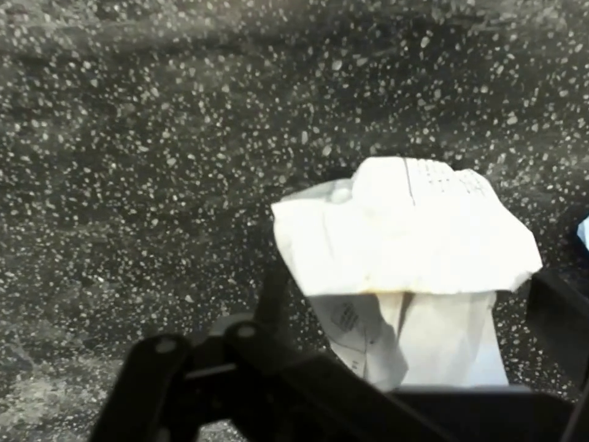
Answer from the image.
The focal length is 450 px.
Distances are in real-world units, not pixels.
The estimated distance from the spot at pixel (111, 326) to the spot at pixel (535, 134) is 0.203 m.
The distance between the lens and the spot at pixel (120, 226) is 0.195 m.
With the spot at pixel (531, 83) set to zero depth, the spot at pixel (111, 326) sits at 0.073 m.
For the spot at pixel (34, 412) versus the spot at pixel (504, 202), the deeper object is the spot at pixel (34, 412).
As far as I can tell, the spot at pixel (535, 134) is 0.156 m from the camera.
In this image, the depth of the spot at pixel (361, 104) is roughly 0.159 m.
